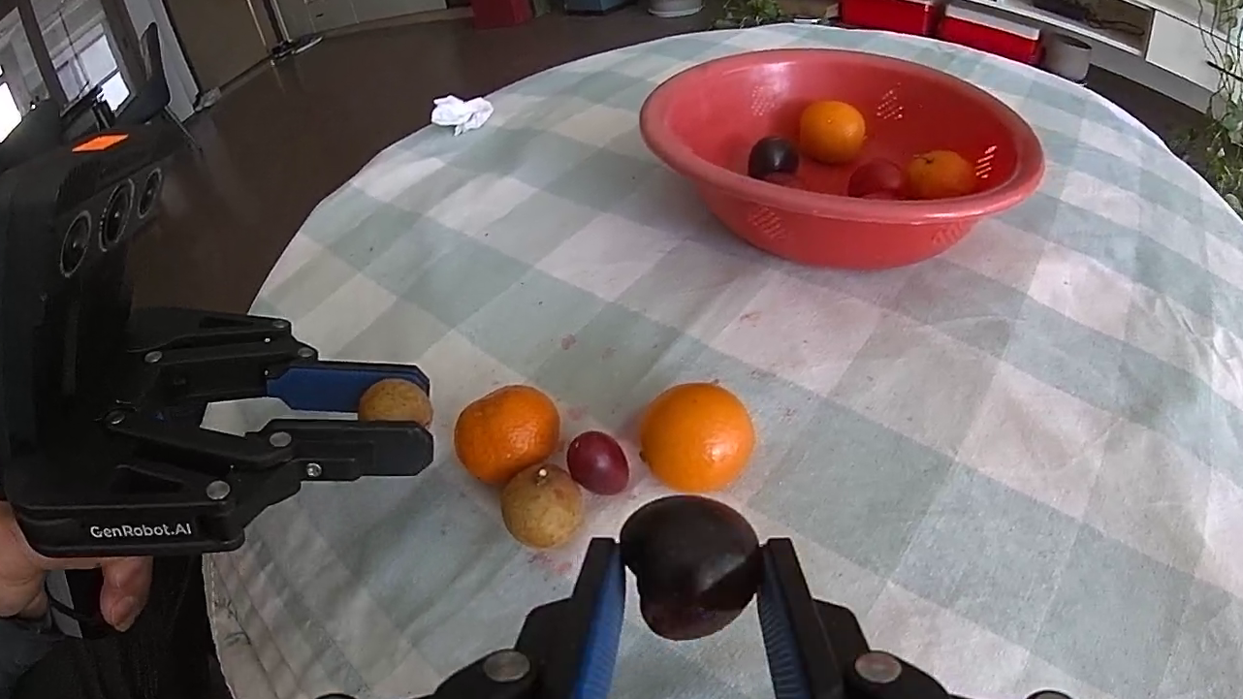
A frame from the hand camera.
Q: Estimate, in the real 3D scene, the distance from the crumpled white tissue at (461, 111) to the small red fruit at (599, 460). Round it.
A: 35 cm
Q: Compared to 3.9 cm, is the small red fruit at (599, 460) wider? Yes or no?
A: no
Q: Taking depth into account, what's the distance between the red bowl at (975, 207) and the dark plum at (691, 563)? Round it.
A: 17 cm
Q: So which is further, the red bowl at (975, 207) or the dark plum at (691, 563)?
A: the red bowl
